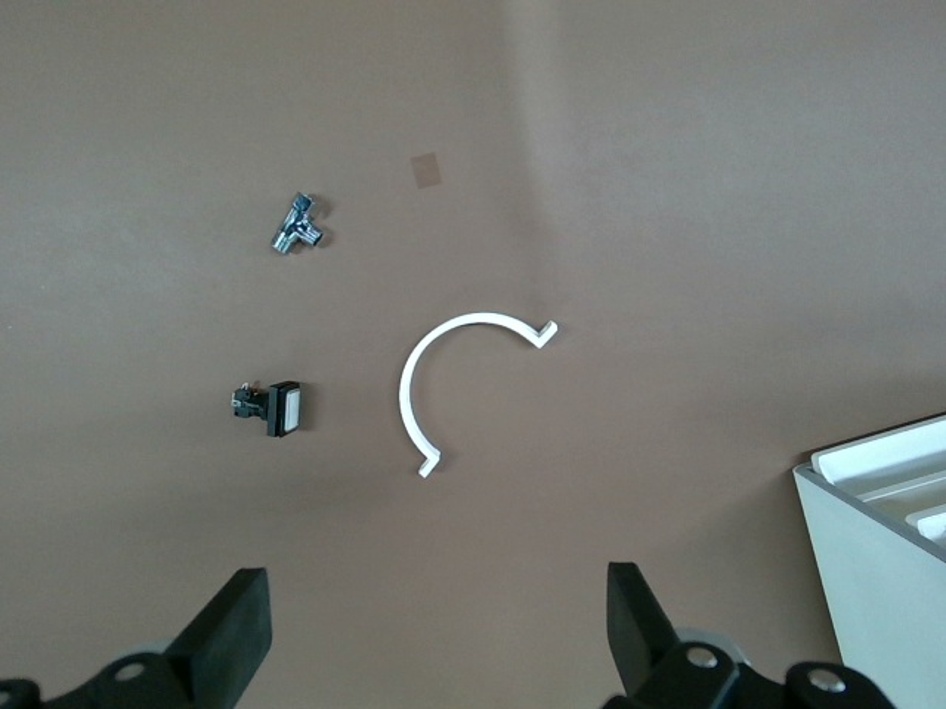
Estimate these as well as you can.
**Question:** in my own camera frame should I move up or down so I'm pointing straight at the white curved strip
**Answer:** up

**Question:** How far in the gripper's pointing direction does the white curved strip lie beyond the fingertips (centimetres)? Digits only.
**Answer:** 41

